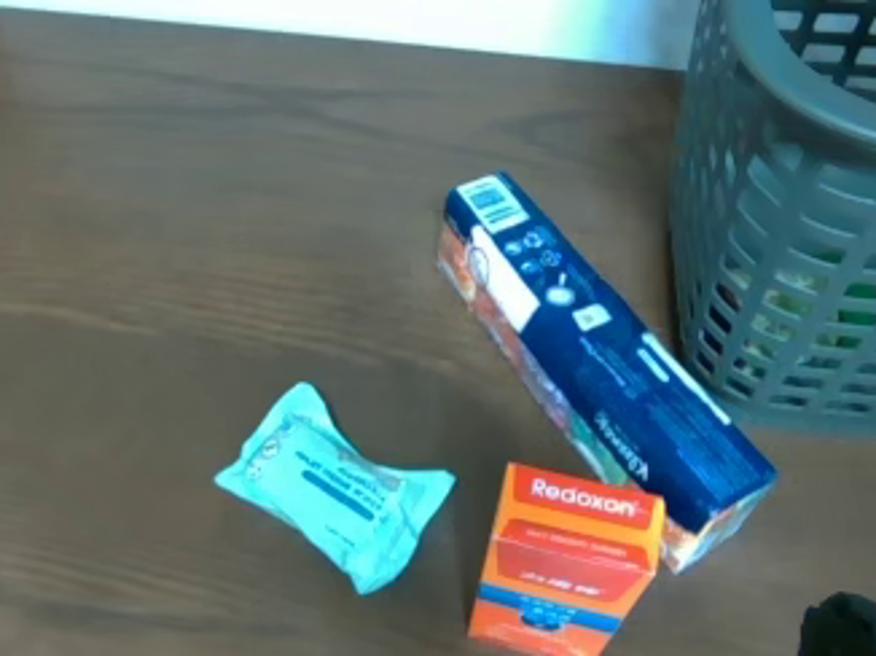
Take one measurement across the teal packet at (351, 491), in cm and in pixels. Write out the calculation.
Physical size ≈ 11.9 cm
Opposite edges: (261, 422), (417, 542)
Size in pixels = √((417 − 261)² + (542 − 422)²) = 197 px
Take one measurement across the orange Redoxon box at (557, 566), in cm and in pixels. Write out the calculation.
Physical size ≈ 6.7 cm
Opposite edges: (488, 550), (645, 587)
Size in pixels = √((645 − 488)² + (587 − 550)²) = 161 px
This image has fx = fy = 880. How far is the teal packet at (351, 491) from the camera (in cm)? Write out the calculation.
Distance from the camera = focal length × physical size ÷ size in pixels = 880 × 11.9 ÷ 197 = 53.2 cm
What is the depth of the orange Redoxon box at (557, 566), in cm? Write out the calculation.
Distance from the camera = focal length × physical size ÷ size in pixels = 880 × 6.7 ÷ 161 = 36.6 cm
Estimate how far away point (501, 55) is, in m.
0.783
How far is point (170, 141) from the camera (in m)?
0.724
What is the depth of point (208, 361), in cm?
59.4
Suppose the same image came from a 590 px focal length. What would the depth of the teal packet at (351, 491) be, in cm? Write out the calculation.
Distance from the camera = focal length × physical size ÷ size in pixels = 590 × 11.9 ÷ 197 = 35.6 cm
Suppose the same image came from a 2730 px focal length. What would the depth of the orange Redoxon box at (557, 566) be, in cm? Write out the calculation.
Distance from the camera = focal length × physical size ÷ size in pixels = 2730 × 6.7 ÷ 161 = 113.6 cm
